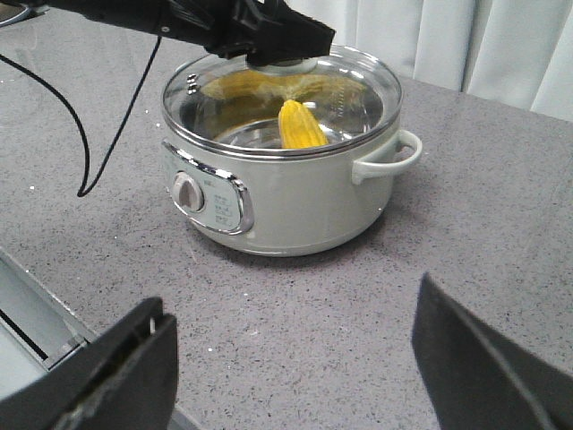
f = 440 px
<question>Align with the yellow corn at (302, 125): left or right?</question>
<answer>right</answer>
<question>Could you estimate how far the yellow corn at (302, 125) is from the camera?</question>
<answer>47.0 centimetres</answer>
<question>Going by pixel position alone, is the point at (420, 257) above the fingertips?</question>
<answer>yes</answer>
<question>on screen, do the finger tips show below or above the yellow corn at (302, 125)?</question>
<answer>below</answer>
